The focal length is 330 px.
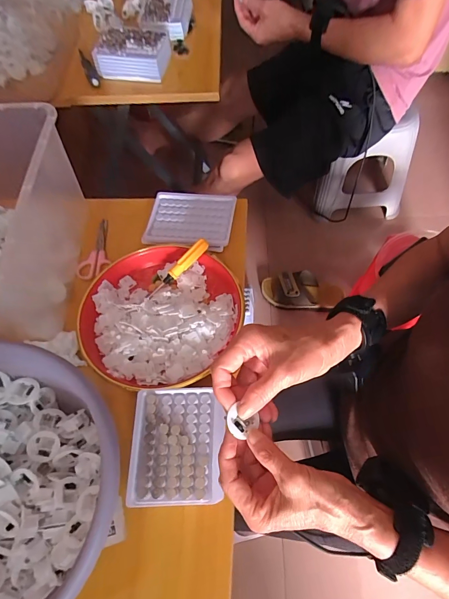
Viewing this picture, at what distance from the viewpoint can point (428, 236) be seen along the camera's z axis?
2.503 feet

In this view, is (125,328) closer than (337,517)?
No

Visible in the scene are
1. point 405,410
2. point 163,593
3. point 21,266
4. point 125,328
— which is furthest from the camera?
point 21,266

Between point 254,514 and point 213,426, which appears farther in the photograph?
point 213,426

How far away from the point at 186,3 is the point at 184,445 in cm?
95.9

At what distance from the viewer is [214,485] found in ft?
1.091

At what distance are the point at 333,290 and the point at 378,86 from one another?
501 mm

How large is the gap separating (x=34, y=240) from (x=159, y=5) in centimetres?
60.7

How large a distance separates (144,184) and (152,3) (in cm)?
72.7

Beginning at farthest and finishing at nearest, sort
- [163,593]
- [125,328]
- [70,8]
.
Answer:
[70,8], [125,328], [163,593]

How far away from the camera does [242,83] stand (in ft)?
3.971

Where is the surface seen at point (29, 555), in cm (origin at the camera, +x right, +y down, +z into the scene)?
(-18.8, 24.9, 30.1)

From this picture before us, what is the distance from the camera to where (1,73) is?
2.558 ft

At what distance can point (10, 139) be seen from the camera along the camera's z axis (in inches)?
21.97

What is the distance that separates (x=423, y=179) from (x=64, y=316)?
6.113 feet

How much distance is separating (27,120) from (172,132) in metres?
0.783

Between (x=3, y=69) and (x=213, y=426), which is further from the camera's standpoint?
(x=3, y=69)

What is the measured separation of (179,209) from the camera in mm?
579

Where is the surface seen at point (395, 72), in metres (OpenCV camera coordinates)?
(0.390, -0.489, 0.806)

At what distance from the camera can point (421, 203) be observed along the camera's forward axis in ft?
5.909

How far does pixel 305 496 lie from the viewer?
22.2cm

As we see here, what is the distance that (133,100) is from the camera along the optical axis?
0.776 meters

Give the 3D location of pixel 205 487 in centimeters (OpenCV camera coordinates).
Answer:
(-2.1, 20.7, 33.0)
